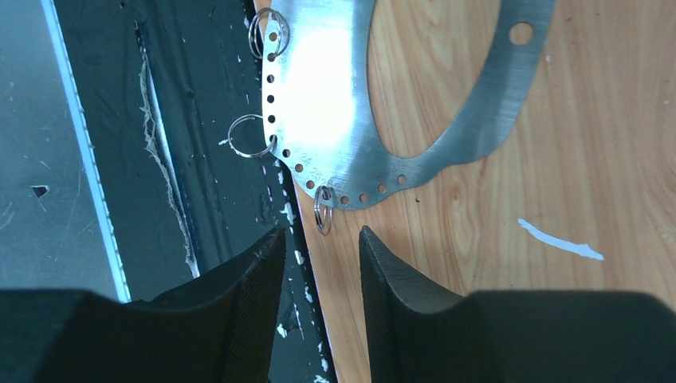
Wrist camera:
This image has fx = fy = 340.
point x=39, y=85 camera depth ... 21.1 cm.
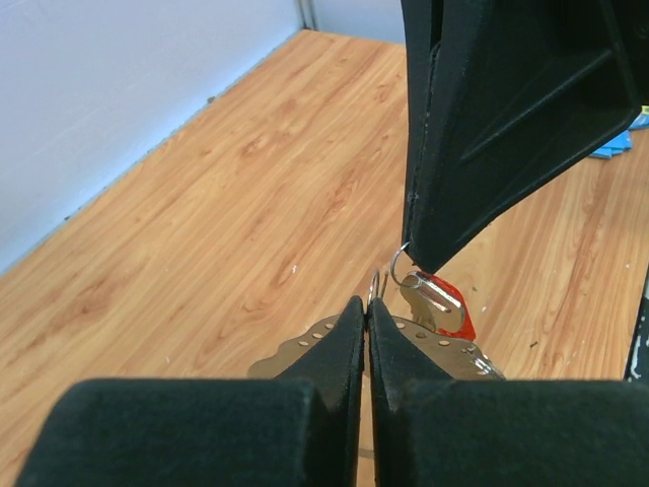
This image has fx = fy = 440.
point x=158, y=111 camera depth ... 74.9 cm.
